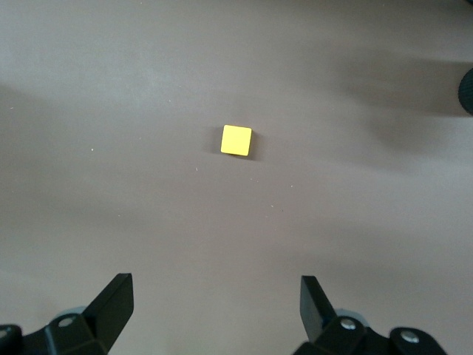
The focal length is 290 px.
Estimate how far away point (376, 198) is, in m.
0.56
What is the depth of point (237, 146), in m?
0.52
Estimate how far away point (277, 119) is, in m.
0.55
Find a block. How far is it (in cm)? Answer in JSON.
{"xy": [237, 137], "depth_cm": 51.3}
